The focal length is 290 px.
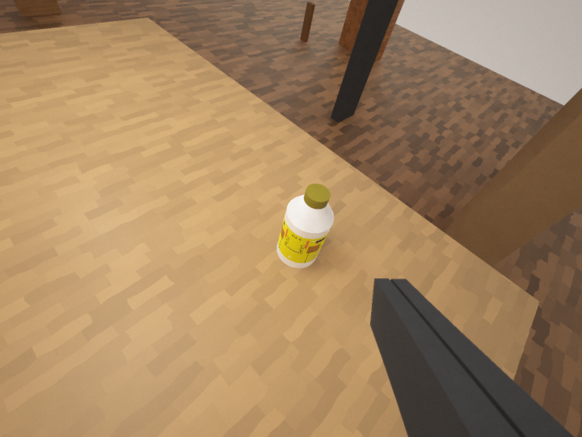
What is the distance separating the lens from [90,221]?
40.8cm

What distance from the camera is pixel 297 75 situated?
8.702 ft

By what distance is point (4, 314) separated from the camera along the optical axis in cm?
31.9

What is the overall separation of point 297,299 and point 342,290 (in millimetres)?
68

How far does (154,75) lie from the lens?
26.19 inches

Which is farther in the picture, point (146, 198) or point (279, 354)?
point (146, 198)

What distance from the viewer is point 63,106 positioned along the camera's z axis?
0.54 m

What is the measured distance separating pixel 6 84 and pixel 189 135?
35.9 cm

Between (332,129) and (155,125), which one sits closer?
(155,125)

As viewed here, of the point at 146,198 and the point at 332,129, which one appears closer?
the point at 146,198

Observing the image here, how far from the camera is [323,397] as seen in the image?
0.33m

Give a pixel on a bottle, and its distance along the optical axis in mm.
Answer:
(305, 226), 352 mm

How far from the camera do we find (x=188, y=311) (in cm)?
35.7

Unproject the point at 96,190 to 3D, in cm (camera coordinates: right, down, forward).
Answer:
(-29.6, -4.2, 44.1)

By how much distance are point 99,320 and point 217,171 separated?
28.3cm

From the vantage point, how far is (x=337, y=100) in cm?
218.1

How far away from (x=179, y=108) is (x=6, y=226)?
1.172 ft

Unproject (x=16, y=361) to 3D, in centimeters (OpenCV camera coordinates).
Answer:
(-27.9, 14.5, 29.5)
